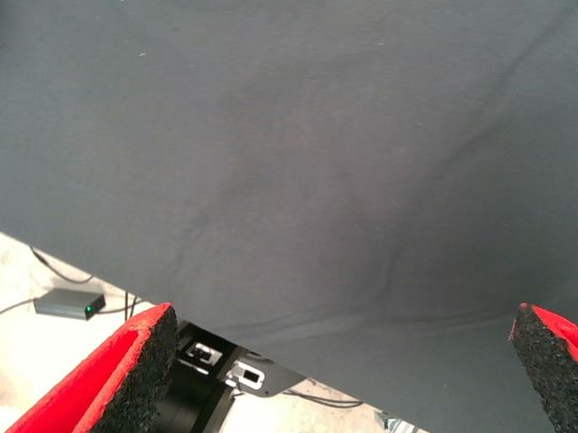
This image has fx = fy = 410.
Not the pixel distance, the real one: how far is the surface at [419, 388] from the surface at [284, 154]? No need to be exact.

160 mm

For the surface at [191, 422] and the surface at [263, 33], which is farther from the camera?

the surface at [191, 422]

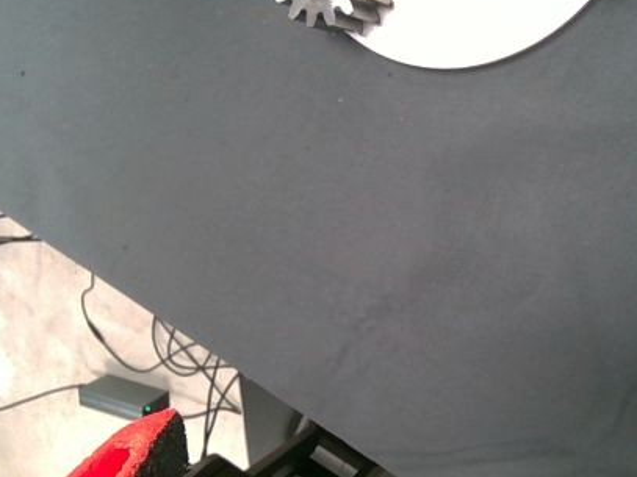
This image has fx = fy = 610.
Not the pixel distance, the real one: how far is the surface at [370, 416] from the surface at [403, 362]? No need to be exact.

35 mm

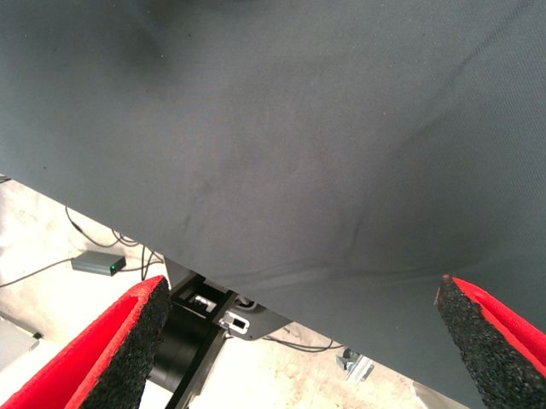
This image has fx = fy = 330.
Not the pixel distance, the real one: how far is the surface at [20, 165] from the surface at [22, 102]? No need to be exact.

55 mm

